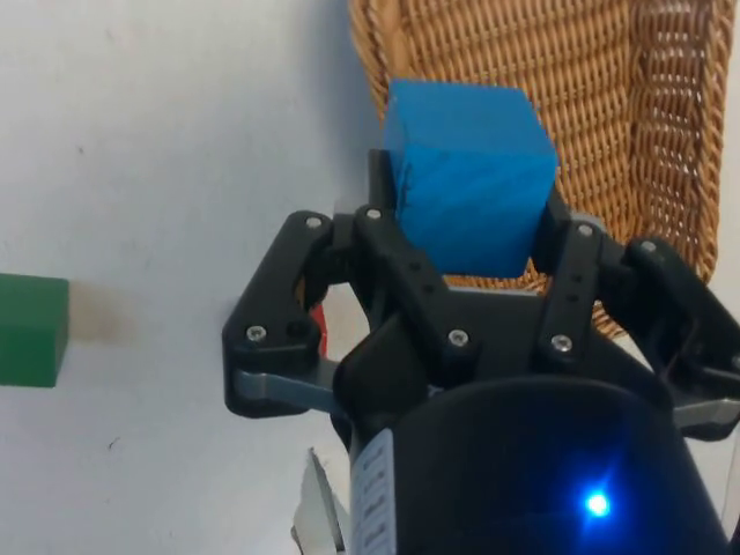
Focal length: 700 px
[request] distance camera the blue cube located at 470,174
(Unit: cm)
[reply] 18.7 cm
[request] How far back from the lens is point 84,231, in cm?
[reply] 43.9 cm
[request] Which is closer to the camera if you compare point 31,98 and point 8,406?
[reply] point 31,98
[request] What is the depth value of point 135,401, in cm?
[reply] 52.9 cm
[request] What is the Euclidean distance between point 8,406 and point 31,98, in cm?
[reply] 23.8 cm
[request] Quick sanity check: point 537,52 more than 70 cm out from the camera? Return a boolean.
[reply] false
